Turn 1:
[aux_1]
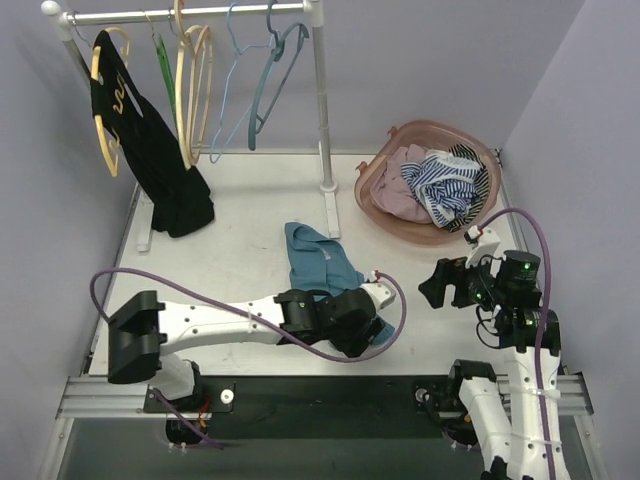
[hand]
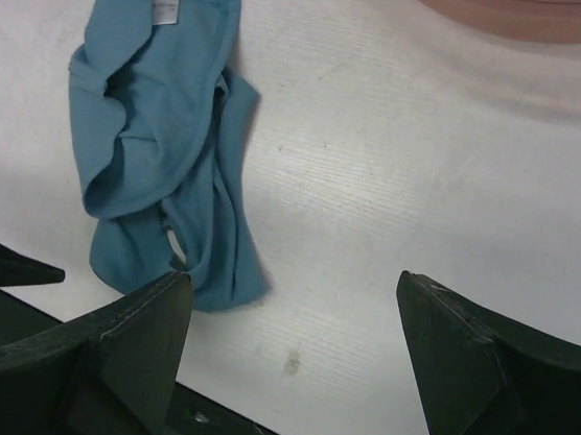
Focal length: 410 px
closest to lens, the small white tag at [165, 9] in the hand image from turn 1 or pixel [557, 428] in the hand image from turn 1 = pixel [557, 428] in the hand image from turn 1
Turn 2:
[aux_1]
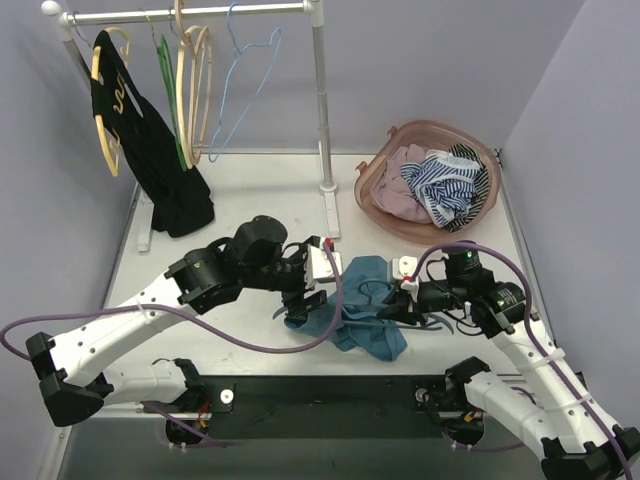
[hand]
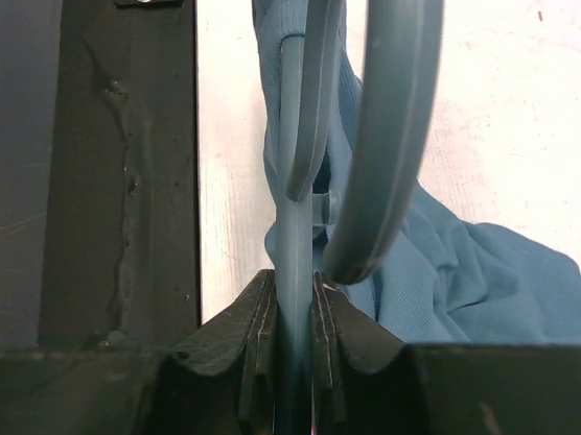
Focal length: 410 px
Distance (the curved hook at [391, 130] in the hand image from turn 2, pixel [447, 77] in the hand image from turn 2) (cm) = 39.3
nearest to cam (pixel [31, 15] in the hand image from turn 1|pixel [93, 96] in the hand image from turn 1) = pixel [93, 96] in the hand image from turn 1
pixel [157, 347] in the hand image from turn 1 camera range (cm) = 11.4
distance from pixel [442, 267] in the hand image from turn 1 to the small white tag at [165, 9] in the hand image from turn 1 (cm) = 32.2
